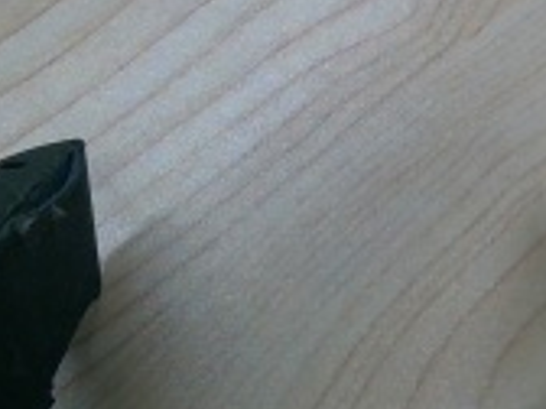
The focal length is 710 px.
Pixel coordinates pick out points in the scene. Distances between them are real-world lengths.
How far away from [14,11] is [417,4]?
2.78 inches

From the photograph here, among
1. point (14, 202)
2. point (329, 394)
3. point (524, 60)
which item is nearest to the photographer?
point (14, 202)

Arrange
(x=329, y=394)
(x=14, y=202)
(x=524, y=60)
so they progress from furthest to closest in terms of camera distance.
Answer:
(x=524, y=60), (x=329, y=394), (x=14, y=202)

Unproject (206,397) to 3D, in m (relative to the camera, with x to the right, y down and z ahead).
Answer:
(-0.009, 0.026, 0.096)

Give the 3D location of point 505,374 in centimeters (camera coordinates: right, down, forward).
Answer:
(3.2, 2.4, 9.6)

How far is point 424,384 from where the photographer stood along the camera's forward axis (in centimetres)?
9.6

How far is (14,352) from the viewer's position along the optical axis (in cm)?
7.0

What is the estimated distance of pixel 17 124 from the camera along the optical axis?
0.115 metres

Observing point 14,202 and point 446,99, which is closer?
point 14,202

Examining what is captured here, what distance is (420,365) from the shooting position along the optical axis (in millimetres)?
97

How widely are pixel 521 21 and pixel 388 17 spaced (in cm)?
2.3

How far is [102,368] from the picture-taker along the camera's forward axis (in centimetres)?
9.8

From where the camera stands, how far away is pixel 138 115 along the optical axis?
115mm

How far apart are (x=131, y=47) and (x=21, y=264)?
2.34 inches

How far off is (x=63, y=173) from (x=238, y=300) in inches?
1.26

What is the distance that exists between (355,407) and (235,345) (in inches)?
0.73

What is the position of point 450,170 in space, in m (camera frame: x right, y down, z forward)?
(0.028, -0.005, 0.109)

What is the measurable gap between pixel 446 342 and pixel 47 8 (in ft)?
0.288

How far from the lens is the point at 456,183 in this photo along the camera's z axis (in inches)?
4.25

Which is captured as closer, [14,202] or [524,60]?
[14,202]

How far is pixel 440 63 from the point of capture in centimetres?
11.8

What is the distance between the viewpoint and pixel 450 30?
120mm
